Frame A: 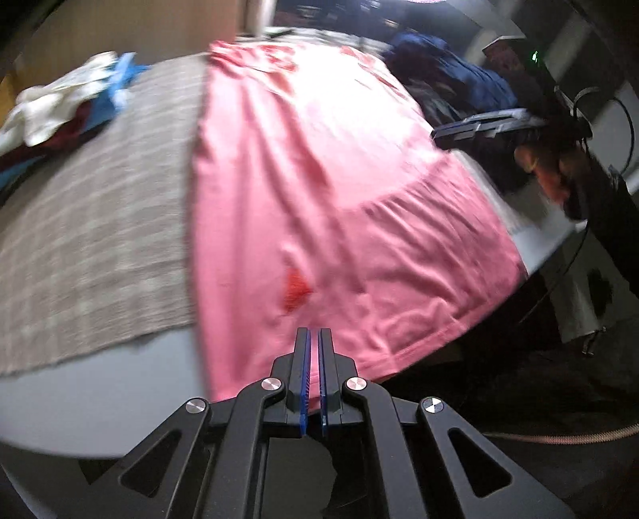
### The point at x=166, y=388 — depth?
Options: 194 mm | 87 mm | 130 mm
130 mm

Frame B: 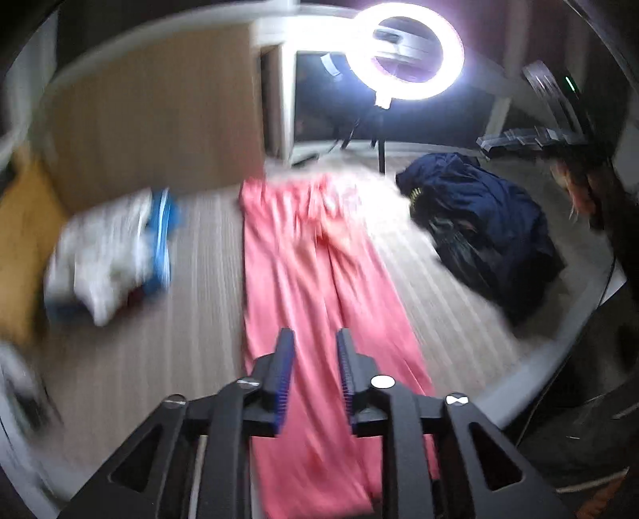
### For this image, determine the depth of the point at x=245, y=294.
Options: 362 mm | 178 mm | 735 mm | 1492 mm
362 mm

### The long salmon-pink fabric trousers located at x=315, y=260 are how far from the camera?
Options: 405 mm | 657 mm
405 mm

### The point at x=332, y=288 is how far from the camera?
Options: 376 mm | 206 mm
376 mm

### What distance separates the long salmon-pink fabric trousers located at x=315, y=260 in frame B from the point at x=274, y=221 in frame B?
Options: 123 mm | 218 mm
123 mm

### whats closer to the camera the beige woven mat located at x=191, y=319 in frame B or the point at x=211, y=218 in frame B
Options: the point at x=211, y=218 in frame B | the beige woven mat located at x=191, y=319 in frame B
the beige woven mat located at x=191, y=319 in frame B

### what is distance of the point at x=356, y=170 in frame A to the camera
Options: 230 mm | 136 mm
230 mm

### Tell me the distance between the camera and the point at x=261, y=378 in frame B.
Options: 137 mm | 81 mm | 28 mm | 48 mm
81 mm

